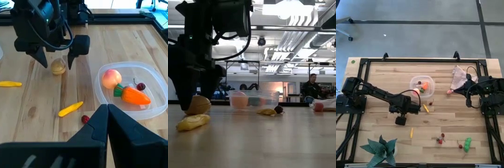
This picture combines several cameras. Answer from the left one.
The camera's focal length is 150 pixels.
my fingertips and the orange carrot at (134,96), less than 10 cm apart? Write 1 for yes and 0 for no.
0
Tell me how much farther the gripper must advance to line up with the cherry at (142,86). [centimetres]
28.6 cm.
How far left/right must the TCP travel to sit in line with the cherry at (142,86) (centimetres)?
Right 11.9 cm.
